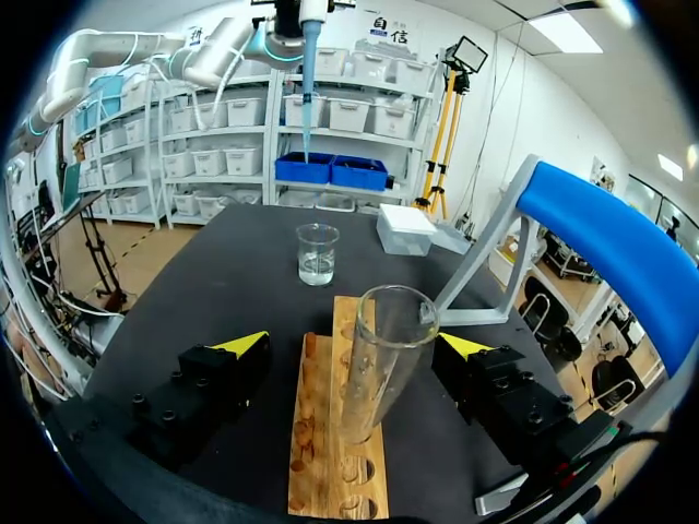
Q1. Along the viewing direction, how far away is the point at (321, 166)? Give it in centimeters. Use a full sentence.
A1. Relative to the camera, the point at (321, 166) sits at a depth of 156.4 cm.

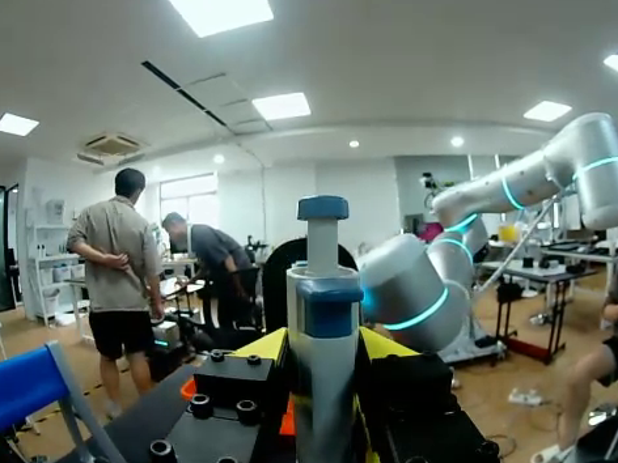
Q2. Along the viewing direction, how far away is the point at (372, 92)? Give it in centimeters. Use a full sentence.
A2. Relative to the camera, the point at (372, 92) sits at a depth of 282.9 cm.

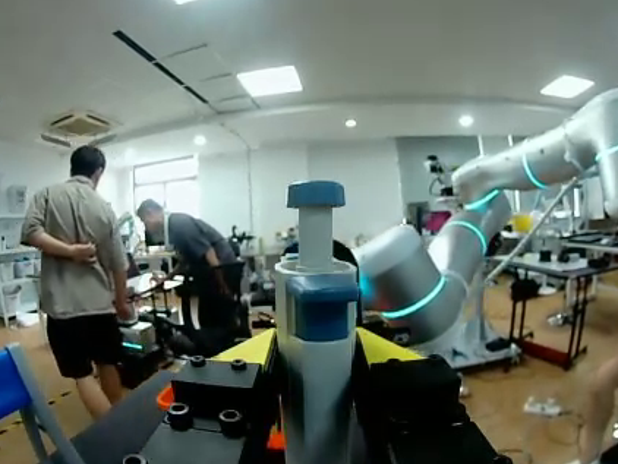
Q3. Along the viewing direction, how far away is the point at (63, 92)? Give it in centimeters. Use a full sentence.
A3. Relative to the camera, the point at (63, 92) sits at a depth of 223.6 cm.

